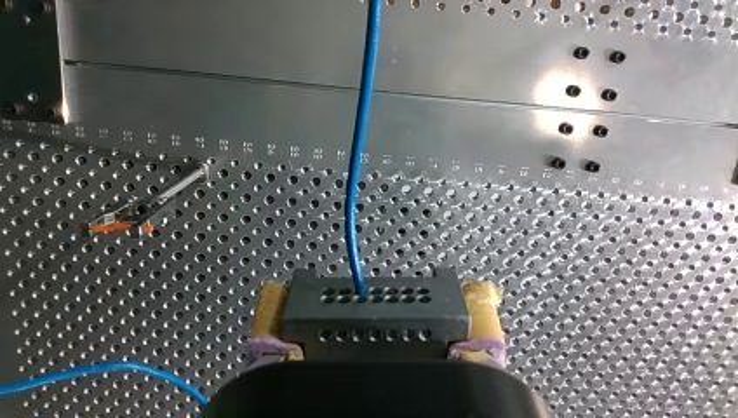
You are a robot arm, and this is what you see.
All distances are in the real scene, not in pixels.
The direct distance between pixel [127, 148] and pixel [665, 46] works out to 452 mm.
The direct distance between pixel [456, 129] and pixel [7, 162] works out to 383 mm.
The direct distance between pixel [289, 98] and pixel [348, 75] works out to 53 mm.
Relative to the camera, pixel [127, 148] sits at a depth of 446 mm.
